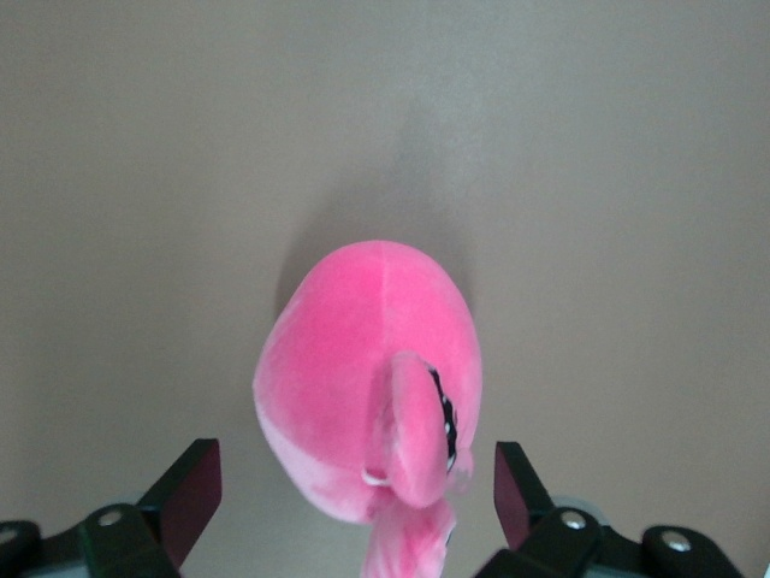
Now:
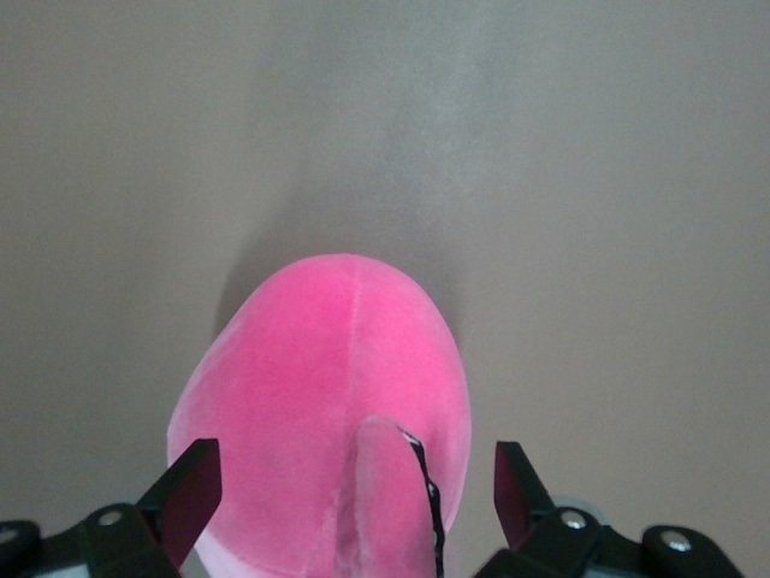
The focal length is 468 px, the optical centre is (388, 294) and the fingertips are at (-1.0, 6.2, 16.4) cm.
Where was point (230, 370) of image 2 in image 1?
[297, 334]
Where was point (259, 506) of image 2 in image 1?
[328, 422]
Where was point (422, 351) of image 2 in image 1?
[438, 310]
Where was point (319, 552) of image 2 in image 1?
[372, 450]
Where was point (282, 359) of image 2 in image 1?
[334, 323]
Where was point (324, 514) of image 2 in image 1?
[373, 424]
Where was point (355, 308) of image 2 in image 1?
[385, 282]
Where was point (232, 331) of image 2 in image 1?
[295, 306]
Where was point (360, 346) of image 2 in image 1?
[390, 309]
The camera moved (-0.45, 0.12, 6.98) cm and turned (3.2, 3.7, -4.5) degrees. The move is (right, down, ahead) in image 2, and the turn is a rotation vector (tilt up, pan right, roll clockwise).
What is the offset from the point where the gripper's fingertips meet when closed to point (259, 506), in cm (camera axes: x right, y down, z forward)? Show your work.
Same point in image 1: (328, 422)
Lens distortion: small
Corrected for the turn = (328, 422) rotated by (-3.2, -3.7, 4.5) degrees = (284, 446)
Parallax in y = 446 − 506 = -60 px
Pixels from centre = 446 − 294 = 152 px
Depth = (focal length × move down − pixels from centre × move ahead) ÷ parallax = (468 × 0.12 − 152 × 6.98) ÷ (-60) = (56.16 − 1060.96) ÷ (-60) = -1004.8 ÷ (-60) = 16.7 cm
Right of the camera = (x − centre x) × depth ÷ focal length = (259 − 388) × 16.7 ÷ 468 = -4.6 cm
Down from the camera = (y − centre y) × depth ÷ focal length = (506 − 294) × 16.7 ÷ 468 = 7.6 cm
Offset = (right, down, depth) − fingertips = (-4.6, 7.6, 16.7) − (-1.0, 6.2, 16.4) = (-3.6, 1.4, 0.3) cm
Between the fingers? maybe
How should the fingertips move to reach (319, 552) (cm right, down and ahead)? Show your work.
Same point in image 1: (372, 450)
Lens distortion: small
Corrected for the turn = (372, 450) rotated by (-3.2, -3.7, 4.5) degrees = (327, 478)
Parallax in y = 478 − 552 = -74 px
Pixels from centre = 478 − 294 = 184 px
Depth = (focal length × move down − pixels from centre × move ahead) ÷ parallax = (468 × 0.12 − 184 × 6.98) ÷ (-74) = (56.16 − 1284.32) ÷ (-74) = -1228.16 ÷ (-74) = 16.6 cm
Right of the camera = (x − centre x) × depth ÷ focal length = (319 − 388) × 16.6 ÷ 468 = -2.4 cm
Down from the camera = (y − centre y) × depth ÷ focal length = (552 − 294) × 16.6 ÷ 468 = 9.2 cm
Offset = (right, down, depth) − fingertips = (-2.4, 9.2, 16.6) − (-1.0, 6.2, 16.4) = (-1.4, 3.0, 0.2) cm
Between the fingers? no
